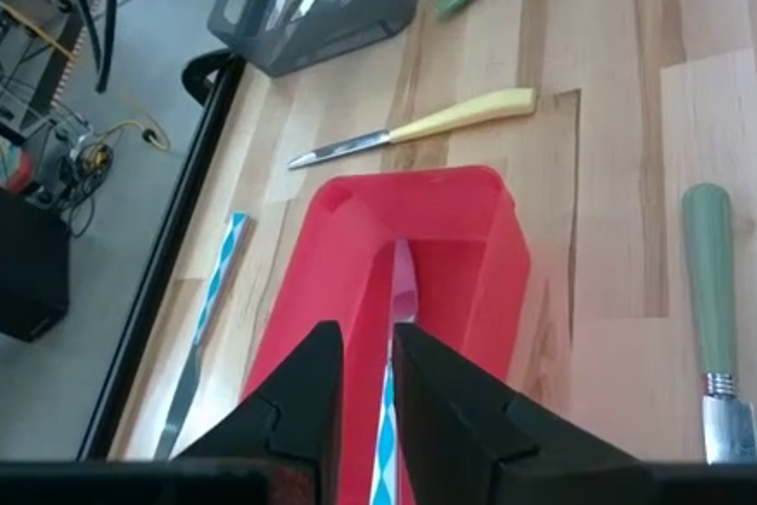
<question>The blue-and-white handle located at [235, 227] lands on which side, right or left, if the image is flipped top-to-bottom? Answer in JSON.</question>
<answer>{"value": "left"}</answer>
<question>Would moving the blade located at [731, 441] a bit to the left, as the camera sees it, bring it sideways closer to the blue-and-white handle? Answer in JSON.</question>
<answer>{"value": "yes"}</answer>
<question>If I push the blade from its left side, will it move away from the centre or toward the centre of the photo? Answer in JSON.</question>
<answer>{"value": "away from the centre"}</answer>
